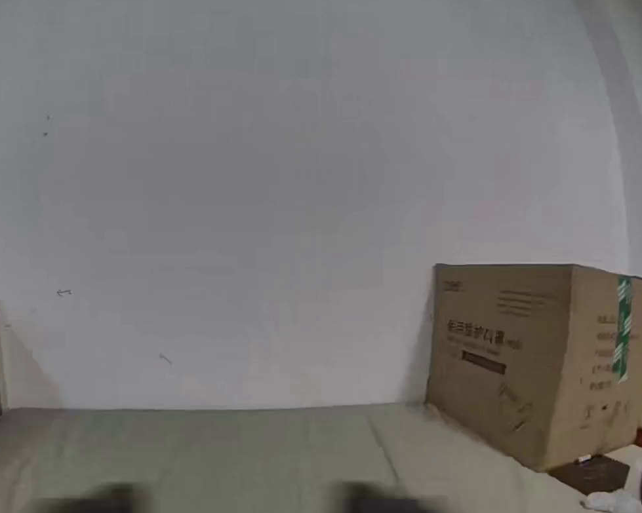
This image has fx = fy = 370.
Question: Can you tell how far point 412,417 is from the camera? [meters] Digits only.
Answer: 1.085

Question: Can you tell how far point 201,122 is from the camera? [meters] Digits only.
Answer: 1.119

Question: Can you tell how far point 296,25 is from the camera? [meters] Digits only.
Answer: 1.218

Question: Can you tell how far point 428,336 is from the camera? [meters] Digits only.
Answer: 1.301

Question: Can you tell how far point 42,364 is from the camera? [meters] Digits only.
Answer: 0.924

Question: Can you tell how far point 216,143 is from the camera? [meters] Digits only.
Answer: 1.128

